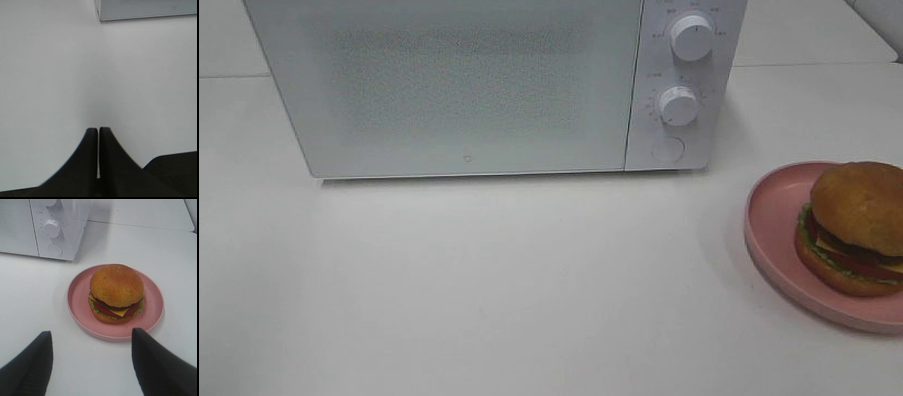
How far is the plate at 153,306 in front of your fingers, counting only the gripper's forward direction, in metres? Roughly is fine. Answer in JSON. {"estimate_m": 0.30}
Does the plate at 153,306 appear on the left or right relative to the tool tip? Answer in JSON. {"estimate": "right"}
